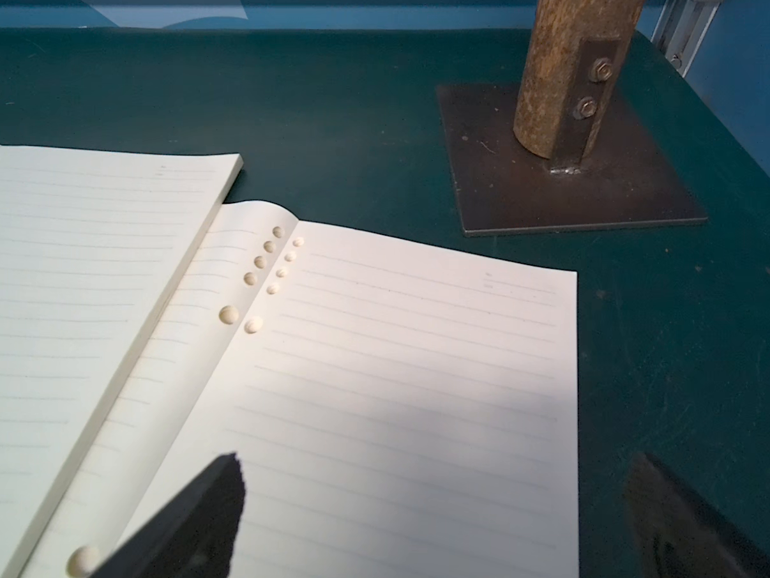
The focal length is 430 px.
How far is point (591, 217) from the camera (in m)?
0.258
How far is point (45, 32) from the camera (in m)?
0.384
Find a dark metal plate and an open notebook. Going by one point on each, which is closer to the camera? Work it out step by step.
Dark metal plate: pixel (643, 193), depth ~ 27.5 cm
Open notebook: pixel (379, 412), depth ~ 17.8 cm
Compare the depths: 17.8 < 27.5
Closer: open notebook
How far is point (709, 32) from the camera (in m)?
0.402
